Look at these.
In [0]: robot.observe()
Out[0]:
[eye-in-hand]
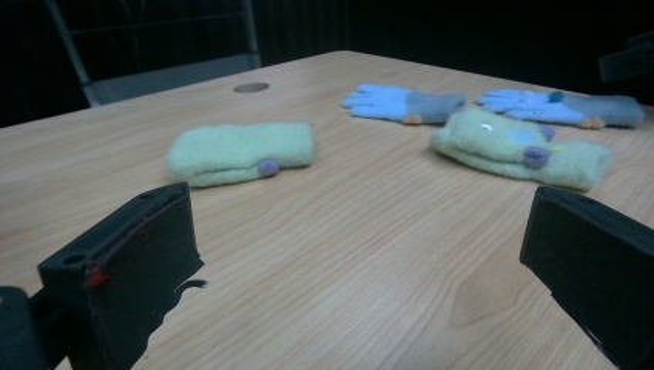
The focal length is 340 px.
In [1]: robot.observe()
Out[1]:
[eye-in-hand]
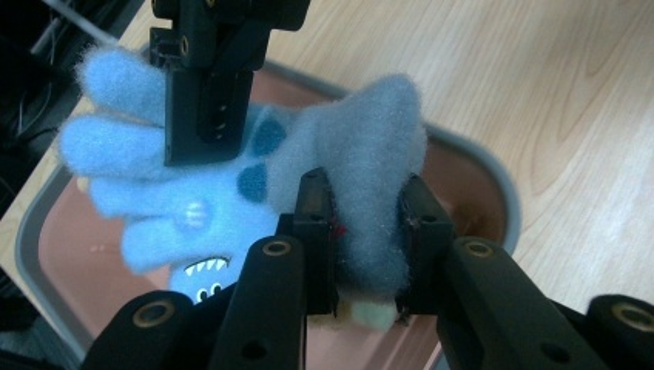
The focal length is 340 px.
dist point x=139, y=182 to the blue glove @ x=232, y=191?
0.035m

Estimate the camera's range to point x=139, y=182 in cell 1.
0.124m

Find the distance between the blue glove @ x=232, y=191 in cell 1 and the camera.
0.123m

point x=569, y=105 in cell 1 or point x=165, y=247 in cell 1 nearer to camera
Point x=165, y=247 in cell 1

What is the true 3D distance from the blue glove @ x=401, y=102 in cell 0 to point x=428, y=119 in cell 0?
0.045m

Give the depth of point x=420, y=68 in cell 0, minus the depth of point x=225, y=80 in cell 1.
0.409m

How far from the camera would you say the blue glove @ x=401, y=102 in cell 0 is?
0.354m

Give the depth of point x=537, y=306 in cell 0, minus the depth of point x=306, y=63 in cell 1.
-0.149m

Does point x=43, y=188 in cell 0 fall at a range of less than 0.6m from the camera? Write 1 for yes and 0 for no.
1

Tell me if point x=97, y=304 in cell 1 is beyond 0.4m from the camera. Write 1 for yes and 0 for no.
0

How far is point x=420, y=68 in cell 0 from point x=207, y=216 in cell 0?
0.411m

